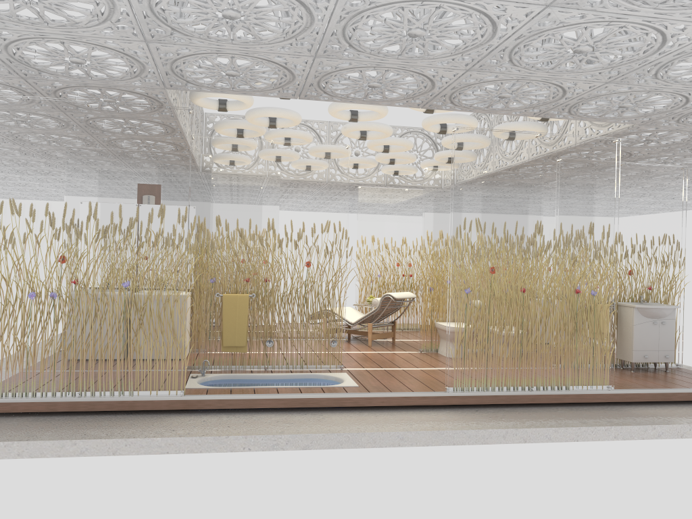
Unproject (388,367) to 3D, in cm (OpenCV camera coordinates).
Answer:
(51, 129, 719)

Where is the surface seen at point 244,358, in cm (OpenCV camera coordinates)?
(-114, 111, 673)

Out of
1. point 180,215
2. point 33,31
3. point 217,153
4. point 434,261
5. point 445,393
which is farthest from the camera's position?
point 434,261

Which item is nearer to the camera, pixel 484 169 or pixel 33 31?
pixel 33 31

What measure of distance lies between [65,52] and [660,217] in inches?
275

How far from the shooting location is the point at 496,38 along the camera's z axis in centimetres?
403

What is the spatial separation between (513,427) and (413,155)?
19.2 ft

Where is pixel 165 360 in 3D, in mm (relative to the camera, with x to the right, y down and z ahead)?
(-1621, 906, 5372)

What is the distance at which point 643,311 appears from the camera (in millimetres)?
7258

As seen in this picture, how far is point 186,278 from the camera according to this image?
213 inches

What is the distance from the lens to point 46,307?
5195mm

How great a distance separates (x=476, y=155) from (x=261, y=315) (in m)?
2.92

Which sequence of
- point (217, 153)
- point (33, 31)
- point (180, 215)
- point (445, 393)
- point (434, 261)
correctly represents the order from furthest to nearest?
1. point (434, 261)
2. point (217, 153)
3. point (445, 393)
4. point (180, 215)
5. point (33, 31)

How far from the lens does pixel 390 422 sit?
5.35 m

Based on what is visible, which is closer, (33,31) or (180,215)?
(33,31)

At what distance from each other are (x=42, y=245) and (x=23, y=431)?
5.07ft

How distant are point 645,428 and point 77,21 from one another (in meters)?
5.69

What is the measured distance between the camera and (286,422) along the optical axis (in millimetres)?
5273

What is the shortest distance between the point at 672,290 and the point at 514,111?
141 inches

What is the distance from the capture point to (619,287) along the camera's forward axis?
24.8 feet

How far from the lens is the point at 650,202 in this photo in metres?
7.65

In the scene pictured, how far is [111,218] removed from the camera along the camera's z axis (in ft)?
17.3

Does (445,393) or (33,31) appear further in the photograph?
(445,393)
